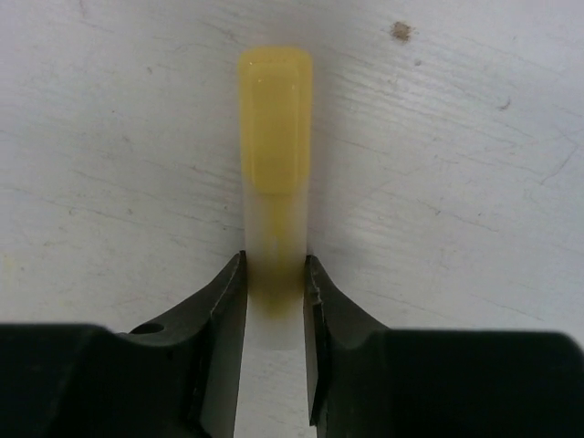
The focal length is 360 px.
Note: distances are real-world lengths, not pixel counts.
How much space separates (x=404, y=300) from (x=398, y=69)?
9.4 cm

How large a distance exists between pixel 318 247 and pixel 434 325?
6.6cm

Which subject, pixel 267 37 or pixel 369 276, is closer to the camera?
pixel 267 37

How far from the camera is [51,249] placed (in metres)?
0.152

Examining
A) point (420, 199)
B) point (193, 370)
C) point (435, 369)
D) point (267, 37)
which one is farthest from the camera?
point (420, 199)

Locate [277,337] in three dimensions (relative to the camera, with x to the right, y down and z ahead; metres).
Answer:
(-0.006, 0.050, 0.159)

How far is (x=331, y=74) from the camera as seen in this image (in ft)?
0.388

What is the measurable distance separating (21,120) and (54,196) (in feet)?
0.098

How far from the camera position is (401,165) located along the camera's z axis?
0.428 feet

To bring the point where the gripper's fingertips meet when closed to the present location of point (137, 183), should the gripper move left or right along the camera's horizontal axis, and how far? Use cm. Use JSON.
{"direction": "left", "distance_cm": 5.4}

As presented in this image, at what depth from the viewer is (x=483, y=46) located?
0.369 ft

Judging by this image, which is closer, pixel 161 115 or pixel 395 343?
pixel 395 343

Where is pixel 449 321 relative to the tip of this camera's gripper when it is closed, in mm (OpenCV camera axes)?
(77, 27, 10)

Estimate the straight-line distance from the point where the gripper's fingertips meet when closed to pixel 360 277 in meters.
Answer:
0.036

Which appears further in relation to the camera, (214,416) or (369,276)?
(369,276)

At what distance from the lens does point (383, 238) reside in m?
0.143

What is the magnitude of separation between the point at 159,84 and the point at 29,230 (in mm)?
86

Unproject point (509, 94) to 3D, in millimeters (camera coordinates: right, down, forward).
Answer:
(73, -43, 118)

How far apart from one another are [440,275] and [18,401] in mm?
146

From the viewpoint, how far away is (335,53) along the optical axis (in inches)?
4.55

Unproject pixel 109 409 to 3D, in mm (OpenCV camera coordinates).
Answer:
(-21, 21, 41)

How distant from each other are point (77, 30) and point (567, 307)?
8.58 inches

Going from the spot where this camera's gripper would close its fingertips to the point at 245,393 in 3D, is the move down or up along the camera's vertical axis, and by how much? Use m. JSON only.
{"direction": "down", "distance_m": 0.071}

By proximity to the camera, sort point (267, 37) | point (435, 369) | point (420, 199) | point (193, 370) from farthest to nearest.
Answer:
1. point (420, 199)
2. point (267, 37)
3. point (193, 370)
4. point (435, 369)

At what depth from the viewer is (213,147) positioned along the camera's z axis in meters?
0.131

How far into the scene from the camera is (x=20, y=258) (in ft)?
0.508

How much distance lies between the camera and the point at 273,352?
171 mm
